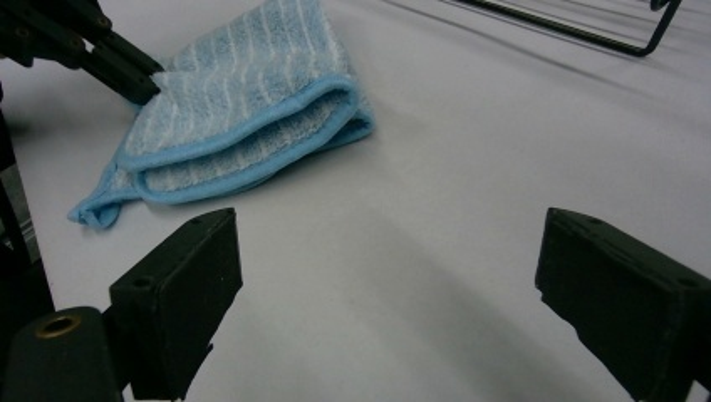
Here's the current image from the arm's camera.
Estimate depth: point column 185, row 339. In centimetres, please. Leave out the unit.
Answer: 6.9
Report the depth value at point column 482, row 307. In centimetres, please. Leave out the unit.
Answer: 14.0
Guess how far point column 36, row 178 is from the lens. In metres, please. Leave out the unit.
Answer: 0.248
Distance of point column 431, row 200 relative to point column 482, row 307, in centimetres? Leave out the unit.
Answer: 5.4
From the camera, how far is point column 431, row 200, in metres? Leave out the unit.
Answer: 0.172
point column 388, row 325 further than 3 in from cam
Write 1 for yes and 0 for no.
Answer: 1
